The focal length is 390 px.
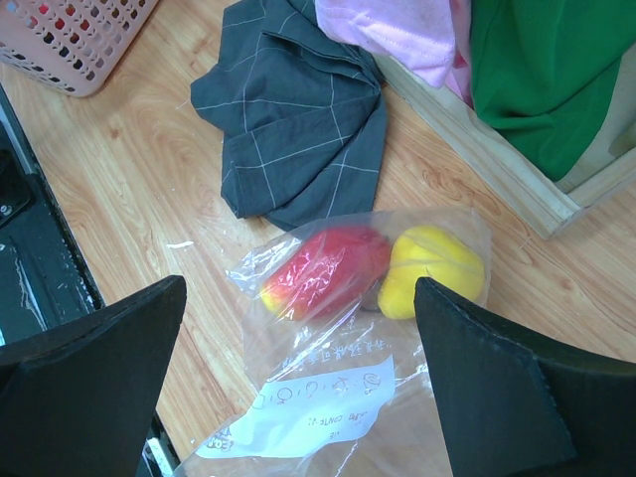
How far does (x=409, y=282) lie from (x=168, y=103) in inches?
15.76

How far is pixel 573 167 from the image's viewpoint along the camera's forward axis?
344 millimetres

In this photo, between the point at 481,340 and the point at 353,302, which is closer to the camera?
the point at 481,340

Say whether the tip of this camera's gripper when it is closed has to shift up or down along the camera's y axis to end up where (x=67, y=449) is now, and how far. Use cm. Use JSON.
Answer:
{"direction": "down", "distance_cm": 2.5}

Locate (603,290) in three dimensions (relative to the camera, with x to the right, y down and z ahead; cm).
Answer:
(23.7, 4.5, 31.4)

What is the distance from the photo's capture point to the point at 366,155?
0.394m

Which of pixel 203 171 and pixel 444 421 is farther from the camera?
pixel 203 171

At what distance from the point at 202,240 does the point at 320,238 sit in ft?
0.555

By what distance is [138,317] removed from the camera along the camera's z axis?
0.364 ft

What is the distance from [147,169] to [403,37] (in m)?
0.389

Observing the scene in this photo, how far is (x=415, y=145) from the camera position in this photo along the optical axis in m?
0.399

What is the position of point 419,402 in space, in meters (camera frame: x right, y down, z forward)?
(0.088, 0.140, 0.323)

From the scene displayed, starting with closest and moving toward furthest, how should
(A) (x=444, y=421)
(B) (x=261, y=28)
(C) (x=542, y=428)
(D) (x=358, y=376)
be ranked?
(C) (x=542, y=428) < (A) (x=444, y=421) < (D) (x=358, y=376) < (B) (x=261, y=28)

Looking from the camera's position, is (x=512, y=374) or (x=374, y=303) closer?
(x=512, y=374)

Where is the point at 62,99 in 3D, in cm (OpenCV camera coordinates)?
(-37.9, -20.4, 57.4)

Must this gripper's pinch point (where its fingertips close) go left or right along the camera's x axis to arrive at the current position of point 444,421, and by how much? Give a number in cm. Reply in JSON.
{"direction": "right", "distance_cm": 4.6}

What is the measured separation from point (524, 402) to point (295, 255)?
25.9 centimetres

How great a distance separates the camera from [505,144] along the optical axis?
1.043 ft

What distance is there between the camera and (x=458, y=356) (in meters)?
0.106

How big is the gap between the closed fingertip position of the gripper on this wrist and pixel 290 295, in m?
0.174

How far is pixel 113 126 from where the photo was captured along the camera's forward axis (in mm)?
526

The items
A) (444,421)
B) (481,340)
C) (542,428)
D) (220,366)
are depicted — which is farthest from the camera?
(220,366)

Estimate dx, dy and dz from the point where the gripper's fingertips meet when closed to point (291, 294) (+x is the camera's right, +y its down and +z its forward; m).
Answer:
(-0.013, 0.029, 0.171)

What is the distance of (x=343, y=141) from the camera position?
1.334ft

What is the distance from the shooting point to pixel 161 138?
1.624 feet

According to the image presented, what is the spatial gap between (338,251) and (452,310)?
20.0 centimetres

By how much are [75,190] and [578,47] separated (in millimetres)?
573
